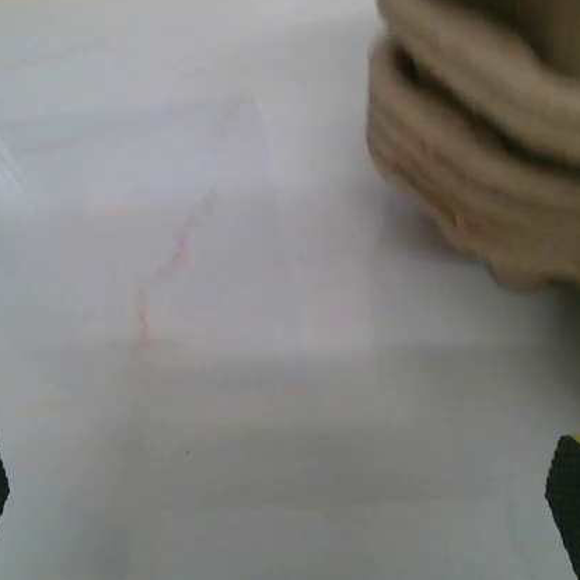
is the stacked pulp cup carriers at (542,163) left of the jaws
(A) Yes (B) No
B

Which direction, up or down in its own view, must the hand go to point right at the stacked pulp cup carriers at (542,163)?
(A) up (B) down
A

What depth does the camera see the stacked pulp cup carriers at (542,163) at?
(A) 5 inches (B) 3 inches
A

